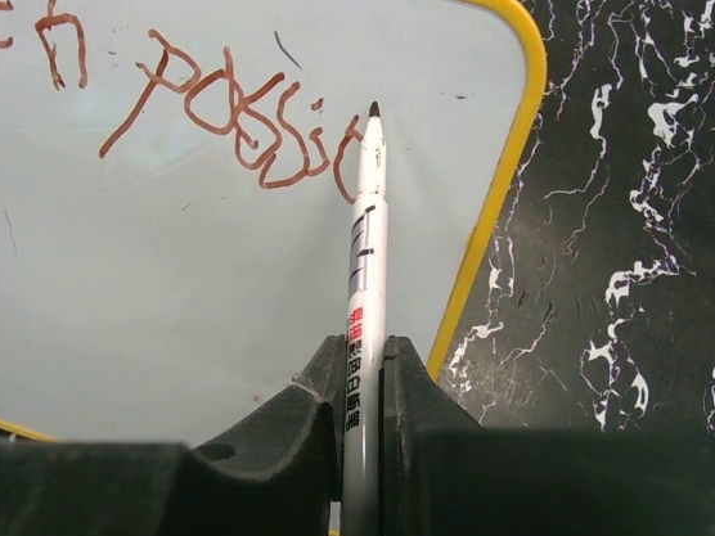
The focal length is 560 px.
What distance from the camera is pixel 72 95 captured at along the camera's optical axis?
0.21 meters

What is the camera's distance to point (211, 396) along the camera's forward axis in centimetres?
26.8

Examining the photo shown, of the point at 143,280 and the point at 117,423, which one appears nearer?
the point at 143,280

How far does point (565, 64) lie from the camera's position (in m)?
0.44

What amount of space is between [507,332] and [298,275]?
0.20 m

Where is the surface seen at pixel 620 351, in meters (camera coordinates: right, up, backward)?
(0.183, -0.058, -0.375)

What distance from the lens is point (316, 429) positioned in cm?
8.6

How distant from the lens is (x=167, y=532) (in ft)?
0.10

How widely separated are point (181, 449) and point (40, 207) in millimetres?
236

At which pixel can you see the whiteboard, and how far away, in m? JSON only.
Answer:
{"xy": [529, 111], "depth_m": 0.166}

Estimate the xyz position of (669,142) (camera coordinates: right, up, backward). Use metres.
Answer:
(0.245, 0.099, -0.423)

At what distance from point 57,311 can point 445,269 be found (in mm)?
183

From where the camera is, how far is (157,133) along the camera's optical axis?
205mm

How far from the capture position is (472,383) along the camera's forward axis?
0.37 meters

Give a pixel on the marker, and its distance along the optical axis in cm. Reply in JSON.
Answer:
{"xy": [365, 226], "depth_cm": 15.0}

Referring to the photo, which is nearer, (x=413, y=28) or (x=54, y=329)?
(x=413, y=28)

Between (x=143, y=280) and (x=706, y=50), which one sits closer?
(x=143, y=280)

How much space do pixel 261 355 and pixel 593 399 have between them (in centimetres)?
23.9

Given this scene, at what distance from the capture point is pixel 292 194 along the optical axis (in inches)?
7.98
